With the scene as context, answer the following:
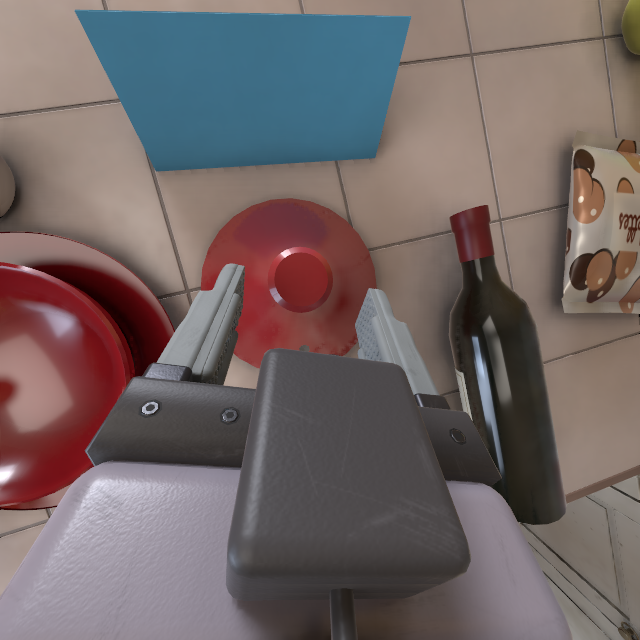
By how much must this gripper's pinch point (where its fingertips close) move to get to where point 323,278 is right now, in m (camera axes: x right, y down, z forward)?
(0.011, -0.014, 0.019)

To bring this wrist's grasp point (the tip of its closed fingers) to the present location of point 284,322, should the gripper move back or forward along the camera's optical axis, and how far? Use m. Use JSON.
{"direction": "forward", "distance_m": 0.058}

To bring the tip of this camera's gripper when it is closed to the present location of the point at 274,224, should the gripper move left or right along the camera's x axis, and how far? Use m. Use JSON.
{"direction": "left", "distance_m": 0.030}

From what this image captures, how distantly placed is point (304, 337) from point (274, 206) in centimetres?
12.4

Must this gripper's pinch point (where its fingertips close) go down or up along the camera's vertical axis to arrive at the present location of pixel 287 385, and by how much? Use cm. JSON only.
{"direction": "down", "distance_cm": 2.5}

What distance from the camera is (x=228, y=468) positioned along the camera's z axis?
0.057 metres

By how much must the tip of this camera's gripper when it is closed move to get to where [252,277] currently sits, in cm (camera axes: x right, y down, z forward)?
(-4.4, -2.0, 5.5)

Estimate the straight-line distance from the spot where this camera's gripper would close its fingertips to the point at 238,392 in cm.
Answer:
9.3

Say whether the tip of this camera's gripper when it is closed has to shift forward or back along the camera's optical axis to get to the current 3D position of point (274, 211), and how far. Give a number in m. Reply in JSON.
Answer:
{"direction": "forward", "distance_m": 0.088}

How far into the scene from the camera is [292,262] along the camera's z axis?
0.565 feet

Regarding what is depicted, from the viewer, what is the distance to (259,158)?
0.835ft

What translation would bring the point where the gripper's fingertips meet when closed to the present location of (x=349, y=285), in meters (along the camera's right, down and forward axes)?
(0.035, -0.017, 0.081)

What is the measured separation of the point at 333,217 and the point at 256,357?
0.501ft

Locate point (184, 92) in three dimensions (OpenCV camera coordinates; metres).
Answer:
(-0.100, -0.168, 0.200)

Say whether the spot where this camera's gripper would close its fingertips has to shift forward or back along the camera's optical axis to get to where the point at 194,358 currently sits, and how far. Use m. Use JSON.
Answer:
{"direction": "back", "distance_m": 0.070}

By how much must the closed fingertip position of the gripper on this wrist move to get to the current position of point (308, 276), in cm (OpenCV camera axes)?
(0.2, -1.5, 1.7)

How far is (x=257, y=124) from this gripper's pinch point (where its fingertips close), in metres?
0.173

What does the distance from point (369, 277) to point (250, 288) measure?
4.65 inches

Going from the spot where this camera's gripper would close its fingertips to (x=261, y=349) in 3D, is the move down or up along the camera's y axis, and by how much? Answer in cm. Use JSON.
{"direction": "down", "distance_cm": 4.0}

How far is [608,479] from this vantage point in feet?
1.145
